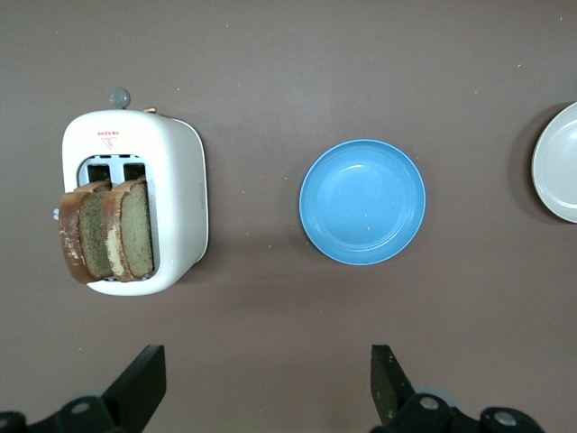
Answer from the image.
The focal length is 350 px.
distance camera to point x=151, y=88: 21.2 inches.
point x=302, y=161 depth value: 22.0 inches.
larger camera distance point x=131, y=417 or point x=114, y=152: Point x=114, y=152.
